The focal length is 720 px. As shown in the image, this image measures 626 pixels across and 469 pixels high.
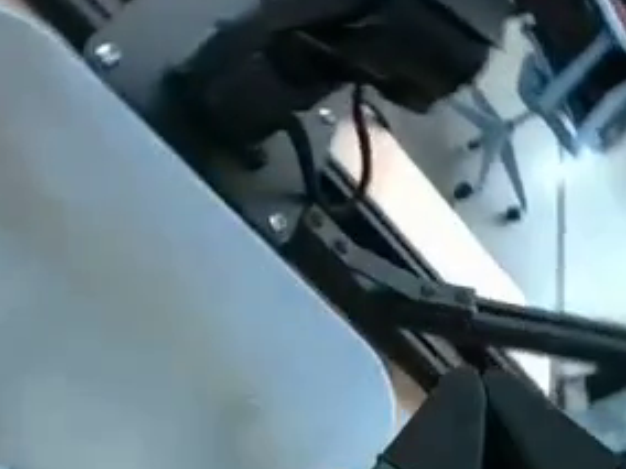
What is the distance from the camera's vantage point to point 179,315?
0.302m

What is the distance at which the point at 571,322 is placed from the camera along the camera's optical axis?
376 mm

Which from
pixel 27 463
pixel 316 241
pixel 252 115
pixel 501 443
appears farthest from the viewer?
pixel 316 241

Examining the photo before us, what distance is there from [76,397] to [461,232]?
0.332 m

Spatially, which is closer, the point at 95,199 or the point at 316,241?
the point at 95,199

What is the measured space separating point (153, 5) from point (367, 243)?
168 millimetres

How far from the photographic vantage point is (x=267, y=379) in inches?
12.16

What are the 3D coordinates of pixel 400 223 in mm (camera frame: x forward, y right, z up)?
(464, 58, 7)

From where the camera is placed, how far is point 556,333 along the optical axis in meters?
0.371

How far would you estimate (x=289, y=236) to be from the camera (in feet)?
1.174

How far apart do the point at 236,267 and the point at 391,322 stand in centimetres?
12.6

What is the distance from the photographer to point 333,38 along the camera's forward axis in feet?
0.966

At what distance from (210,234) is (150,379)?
0.065 metres

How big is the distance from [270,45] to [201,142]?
55 millimetres

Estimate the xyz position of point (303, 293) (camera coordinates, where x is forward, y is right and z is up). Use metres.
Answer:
(0.278, -0.003, -0.023)

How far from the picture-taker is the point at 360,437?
278 mm

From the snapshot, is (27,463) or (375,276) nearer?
(27,463)

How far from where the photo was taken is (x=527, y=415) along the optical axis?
8.4 centimetres

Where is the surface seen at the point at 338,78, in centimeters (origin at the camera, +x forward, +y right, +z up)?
(31.1, 1.2, 6.6)

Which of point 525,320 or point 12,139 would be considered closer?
point 12,139

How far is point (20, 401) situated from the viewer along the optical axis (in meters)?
0.251

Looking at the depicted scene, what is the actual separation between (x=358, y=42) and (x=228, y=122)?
8.0 cm

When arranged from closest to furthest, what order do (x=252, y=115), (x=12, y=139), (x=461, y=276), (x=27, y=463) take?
(x=27, y=463) < (x=12, y=139) < (x=252, y=115) < (x=461, y=276)
